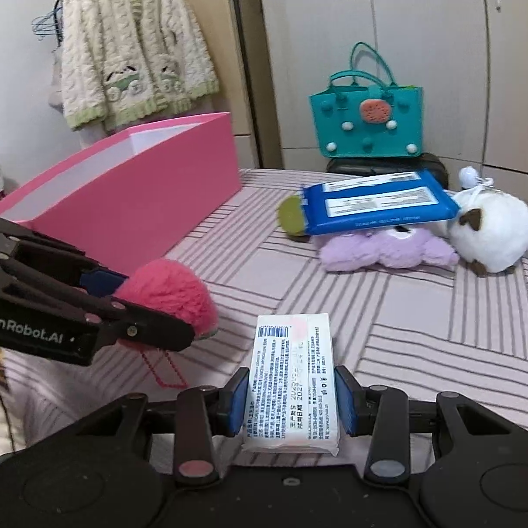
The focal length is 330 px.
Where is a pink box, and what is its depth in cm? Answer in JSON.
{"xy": [129, 196], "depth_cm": 25.5}
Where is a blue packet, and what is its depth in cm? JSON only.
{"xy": [408, 197], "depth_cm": 25.2}
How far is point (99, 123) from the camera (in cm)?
77.8
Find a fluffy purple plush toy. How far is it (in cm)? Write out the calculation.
Pixel: (396, 247)
Opposite edges: (386, 228), (387, 267)
Size in pixels = sqrt((387 - 386)^2 + (267 - 228)^2) = 39 px
Actual size: about 3.2 cm
Depth = focal length * actual size / size in pixels = 330 * 3.2 / 39 = 27.1 cm
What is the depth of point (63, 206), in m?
0.19
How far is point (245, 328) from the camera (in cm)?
23.1
